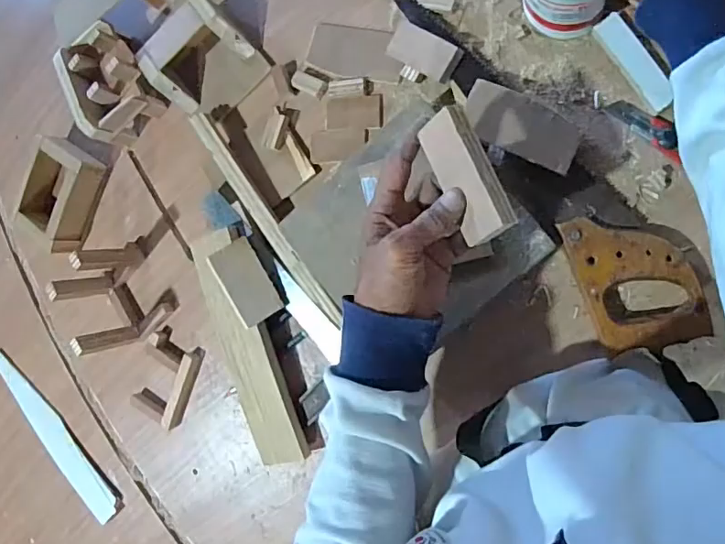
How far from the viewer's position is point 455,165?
385 millimetres

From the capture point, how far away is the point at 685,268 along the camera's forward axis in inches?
17.74

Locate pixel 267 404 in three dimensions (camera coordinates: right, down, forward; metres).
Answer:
(-0.100, 0.135, 0.565)

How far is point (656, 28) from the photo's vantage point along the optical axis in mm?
303

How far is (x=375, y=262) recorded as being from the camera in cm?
38.2

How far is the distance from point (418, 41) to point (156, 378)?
0.477 m

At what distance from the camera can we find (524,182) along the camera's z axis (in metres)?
0.494

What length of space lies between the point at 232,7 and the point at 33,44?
1.225 ft

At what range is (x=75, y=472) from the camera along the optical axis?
68.1 cm

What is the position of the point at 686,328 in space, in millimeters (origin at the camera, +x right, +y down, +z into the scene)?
(289, 47, 444)

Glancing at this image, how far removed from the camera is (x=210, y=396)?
2.026ft

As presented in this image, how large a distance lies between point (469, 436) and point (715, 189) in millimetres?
257

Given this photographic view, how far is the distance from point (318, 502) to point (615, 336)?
0.291 m

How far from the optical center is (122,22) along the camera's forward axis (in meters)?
0.622

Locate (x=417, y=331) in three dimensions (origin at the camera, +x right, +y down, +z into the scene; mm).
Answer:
(39, 42, 396)

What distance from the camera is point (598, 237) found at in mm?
471

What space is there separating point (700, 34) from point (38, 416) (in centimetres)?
87.7
